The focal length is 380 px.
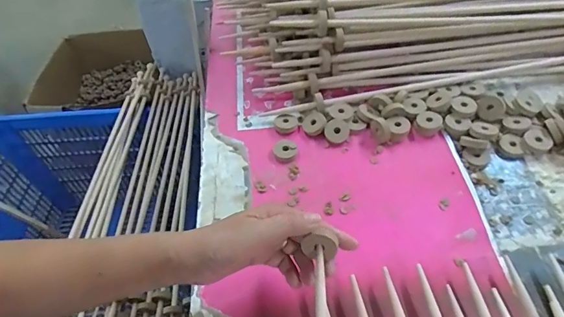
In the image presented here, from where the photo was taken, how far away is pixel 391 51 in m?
0.588

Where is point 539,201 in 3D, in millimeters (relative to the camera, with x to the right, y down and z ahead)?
(321, 54, 480)

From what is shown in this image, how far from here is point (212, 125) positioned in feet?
1.906

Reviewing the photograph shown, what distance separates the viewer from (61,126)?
1.027 m

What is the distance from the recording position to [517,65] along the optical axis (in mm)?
601

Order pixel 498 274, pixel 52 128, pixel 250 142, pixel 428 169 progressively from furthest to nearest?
pixel 52 128 → pixel 250 142 → pixel 428 169 → pixel 498 274

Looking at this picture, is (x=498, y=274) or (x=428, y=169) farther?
(x=428, y=169)

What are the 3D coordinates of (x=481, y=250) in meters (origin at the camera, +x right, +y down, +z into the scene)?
(0.229, 0.105, 0.442)

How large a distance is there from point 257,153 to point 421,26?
0.318m

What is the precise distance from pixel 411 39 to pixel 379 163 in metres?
0.211

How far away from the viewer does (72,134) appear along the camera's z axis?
1.055 metres

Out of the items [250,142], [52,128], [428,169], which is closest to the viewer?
[428,169]

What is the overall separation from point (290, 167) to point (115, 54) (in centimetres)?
113.6

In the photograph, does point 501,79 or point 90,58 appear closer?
point 501,79

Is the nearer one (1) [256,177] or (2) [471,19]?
(1) [256,177]

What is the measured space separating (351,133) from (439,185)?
0.450 ft

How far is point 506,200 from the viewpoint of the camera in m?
0.482

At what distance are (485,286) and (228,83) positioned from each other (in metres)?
0.481

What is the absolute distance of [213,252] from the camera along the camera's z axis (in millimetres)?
333

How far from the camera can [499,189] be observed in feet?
1.616

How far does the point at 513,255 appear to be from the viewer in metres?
0.438

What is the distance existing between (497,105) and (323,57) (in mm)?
255

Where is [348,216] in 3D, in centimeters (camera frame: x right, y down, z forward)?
(8.3, 7.2, 47.9)
